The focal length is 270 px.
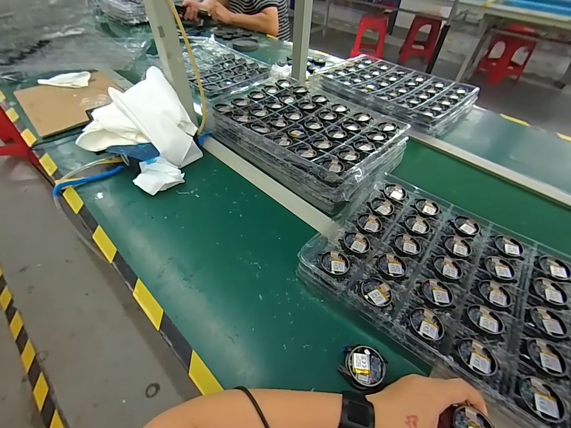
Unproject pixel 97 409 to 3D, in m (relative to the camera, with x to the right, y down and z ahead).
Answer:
(-0.634, 0.660, 0.909)

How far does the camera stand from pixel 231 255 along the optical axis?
18.48 inches

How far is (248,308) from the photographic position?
41.1 centimetres

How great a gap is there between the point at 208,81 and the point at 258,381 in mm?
906

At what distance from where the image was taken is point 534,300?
1.310ft

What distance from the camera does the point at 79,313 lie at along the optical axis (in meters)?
1.133

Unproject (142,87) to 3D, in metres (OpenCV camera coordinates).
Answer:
(-0.321, -0.282, 0.603)

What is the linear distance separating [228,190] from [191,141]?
5.54 inches

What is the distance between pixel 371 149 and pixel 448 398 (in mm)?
454

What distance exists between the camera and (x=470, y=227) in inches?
19.28

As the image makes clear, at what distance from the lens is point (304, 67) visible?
0.895 metres

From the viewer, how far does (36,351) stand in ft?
3.335

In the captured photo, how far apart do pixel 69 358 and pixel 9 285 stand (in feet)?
1.578

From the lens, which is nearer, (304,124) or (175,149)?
(175,149)

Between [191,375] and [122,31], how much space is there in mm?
1744

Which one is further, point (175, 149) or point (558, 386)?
point (175, 149)

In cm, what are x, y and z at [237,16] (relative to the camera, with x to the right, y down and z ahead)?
(-24.1, -99.3, 135.4)

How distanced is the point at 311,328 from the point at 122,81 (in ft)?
3.277

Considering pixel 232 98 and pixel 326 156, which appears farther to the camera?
pixel 232 98

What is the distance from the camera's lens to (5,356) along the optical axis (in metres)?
1.002

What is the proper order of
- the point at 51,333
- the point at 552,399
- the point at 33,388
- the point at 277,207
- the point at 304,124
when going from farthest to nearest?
the point at 51,333 → the point at 33,388 → the point at 304,124 → the point at 277,207 → the point at 552,399

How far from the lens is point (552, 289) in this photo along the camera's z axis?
412 mm

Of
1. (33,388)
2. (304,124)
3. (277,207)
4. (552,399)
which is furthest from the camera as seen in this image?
(33,388)
